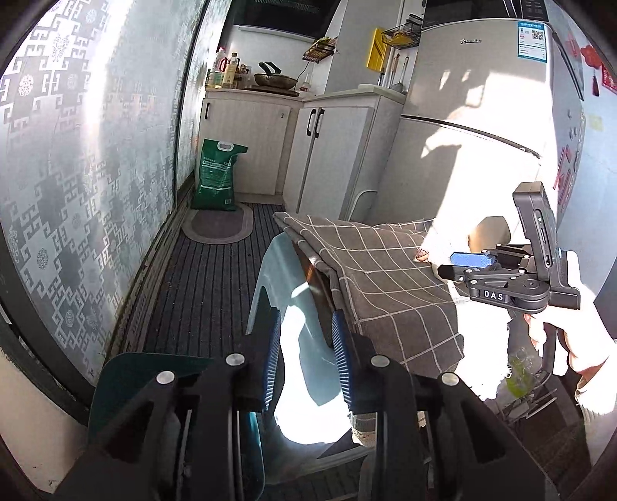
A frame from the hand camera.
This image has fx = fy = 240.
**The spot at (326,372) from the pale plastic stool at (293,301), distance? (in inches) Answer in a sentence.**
distance from the spot at (326,372) to the pale plastic stool at (293,301) is roughly 3.2 inches

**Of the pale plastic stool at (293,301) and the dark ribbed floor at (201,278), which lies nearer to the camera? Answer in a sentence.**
In the depth comparison of the pale plastic stool at (293,301) and the dark ribbed floor at (201,278), the closer one is the pale plastic stool.

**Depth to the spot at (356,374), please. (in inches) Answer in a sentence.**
The estimated depth of the spot at (356,374) from the camera is 2.9 inches.

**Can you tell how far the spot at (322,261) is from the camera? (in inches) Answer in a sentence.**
Seen from the camera, the spot at (322,261) lies at a depth of 8.4 inches.

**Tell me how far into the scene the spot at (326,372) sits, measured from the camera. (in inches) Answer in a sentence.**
From the viewpoint of this photo, the spot at (326,372) is 6.8 inches away.

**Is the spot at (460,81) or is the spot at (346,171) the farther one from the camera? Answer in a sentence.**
As for the spot at (460,81) and the spot at (346,171), the farther away is the spot at (346,171).

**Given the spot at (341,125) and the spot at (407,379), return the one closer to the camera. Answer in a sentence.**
Between the spot at (407,379) and the spot at (341,125), the nearer to the camera turns out to be the spot at (407,379).

